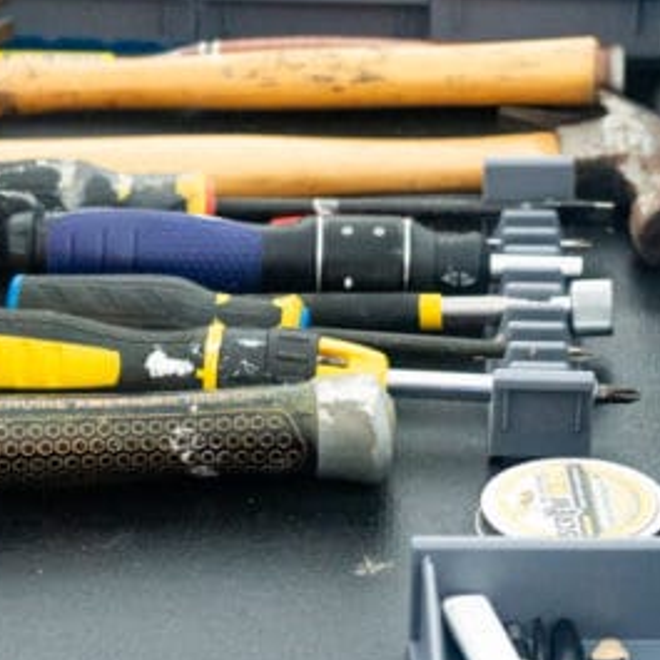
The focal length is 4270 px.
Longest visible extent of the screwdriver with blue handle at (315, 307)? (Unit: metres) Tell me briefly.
Roughly 0.21 metres.
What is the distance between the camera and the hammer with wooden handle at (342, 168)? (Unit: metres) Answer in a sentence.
I'd estimate 1.59 metres.
